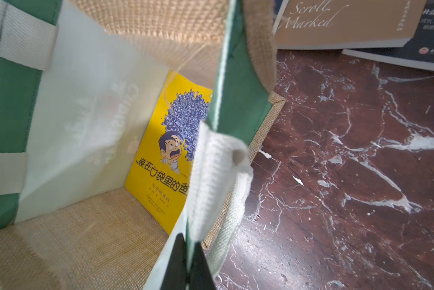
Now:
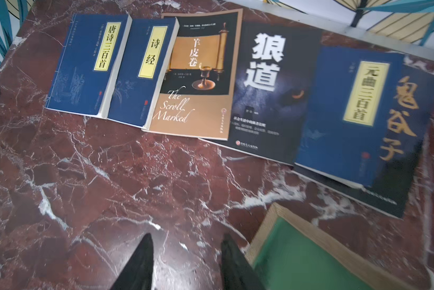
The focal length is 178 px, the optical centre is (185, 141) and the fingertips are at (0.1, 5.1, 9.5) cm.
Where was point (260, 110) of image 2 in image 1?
out of view
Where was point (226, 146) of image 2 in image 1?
[392, 59]
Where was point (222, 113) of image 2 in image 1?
[408, 0]
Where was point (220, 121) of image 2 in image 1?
[400, 14]
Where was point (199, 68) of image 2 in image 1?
out of view
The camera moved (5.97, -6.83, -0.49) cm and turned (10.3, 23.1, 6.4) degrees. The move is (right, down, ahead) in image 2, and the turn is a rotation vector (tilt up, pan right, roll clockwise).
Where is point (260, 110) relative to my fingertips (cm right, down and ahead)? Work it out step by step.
Same point in image 1: out of view, so can't triangulate
Estimated depth ≈ 28.1 cm
Right of the camera ≈ 11.8 cm
Down from the camera ≈ -4.5 cm
From the fingertips = (right, down, depth) − fingertips = (11.8, -4.5, 28.1) − (0.1, 5.1, 9.5) = (11.7, -9.6, 18.6) cm
Would closing now pinch that exact spot? no
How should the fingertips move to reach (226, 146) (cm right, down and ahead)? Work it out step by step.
Same point in image 1: (392, 59)
Lens distortion: small, but non-square pixels can throw off triangulation
Estimated depth ≈ 28.2 cm
Right of the camera = (x − centre x) × depth ÷ focal length = (226 − 185) × 28.2 ÷ 178 = 6.5 cm
Down from the camera = (y − centre y) × depth ÷ focal length = (146 − 141) × 28.2 ÷ 178 = 0.8 cm
From the fingertips = (right, down, depth) − fingertips = (6.5, 0.8, 28.2) − (0.1, 5.1, 9.5) = (6.4, -4.3, 18.7) cm
Would closing now pinch that exact spot? no
